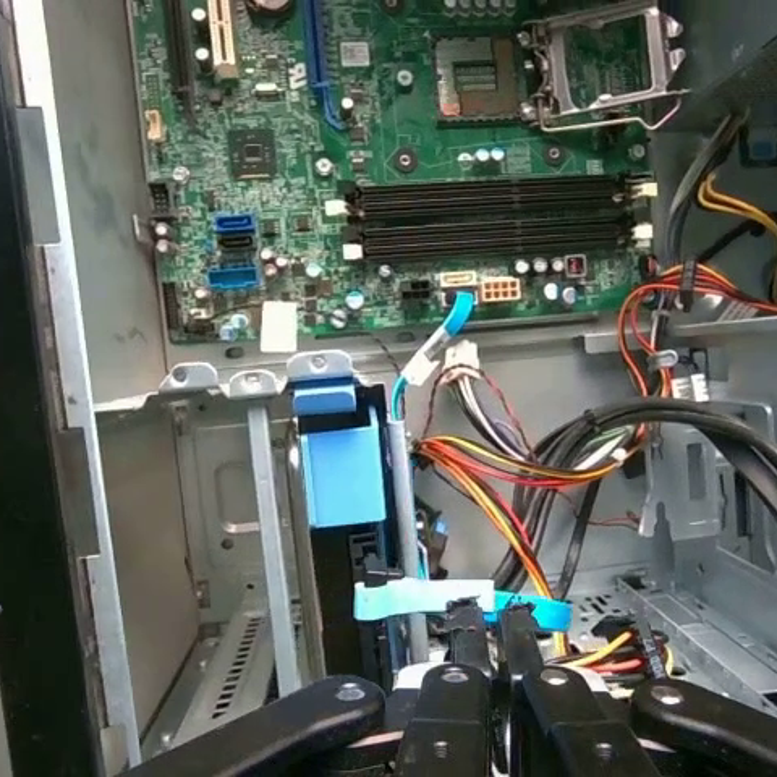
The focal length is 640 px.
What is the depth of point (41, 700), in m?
0.153
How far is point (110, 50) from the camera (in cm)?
27.8
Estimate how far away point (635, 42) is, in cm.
32.4
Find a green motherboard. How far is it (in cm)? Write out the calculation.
Position in the image: (352, 174)
Opposite edges: (149, 172), (644, 148)
Span in the image = √((644 - 149)² + (172 - 148)²) = 496 px
Physical span ≈ 24.5 cm
Depth = focal length · physical span / span in the image = 640 · 24.5 / 496 = 31.6 cm
